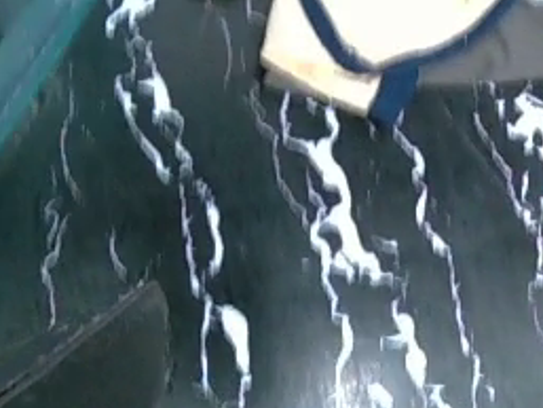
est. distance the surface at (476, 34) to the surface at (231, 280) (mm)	148
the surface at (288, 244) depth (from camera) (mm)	342
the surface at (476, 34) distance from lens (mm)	351
